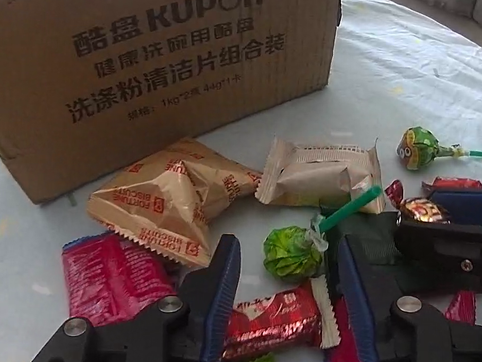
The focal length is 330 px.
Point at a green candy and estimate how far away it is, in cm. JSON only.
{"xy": [293, 258], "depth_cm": 13.1}
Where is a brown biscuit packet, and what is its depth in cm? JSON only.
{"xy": [299, 174], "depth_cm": 16.0}
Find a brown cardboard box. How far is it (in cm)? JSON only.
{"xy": [126, 30], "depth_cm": 13.3}
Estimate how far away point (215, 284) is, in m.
0.085
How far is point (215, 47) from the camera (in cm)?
16.9
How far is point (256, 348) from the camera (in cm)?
10.7
